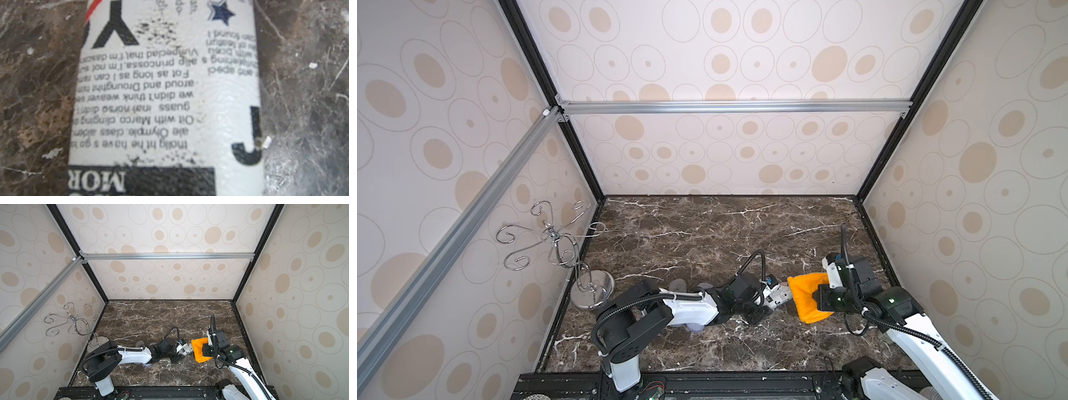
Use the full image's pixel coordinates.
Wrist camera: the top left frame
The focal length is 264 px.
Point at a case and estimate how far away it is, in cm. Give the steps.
Pixel: (167, 98)
Edges: (73, 112), (259, 112)
Size in pixels = 259 − 73 = 186 px
Physical size ≈ 5.7 cm
Depth = focal length × physical size / size in pixels = 264 × 5.7 / 186 = 8.1 cm
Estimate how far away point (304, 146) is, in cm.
14.6
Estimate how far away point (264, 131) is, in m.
0.148
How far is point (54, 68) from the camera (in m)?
0.150
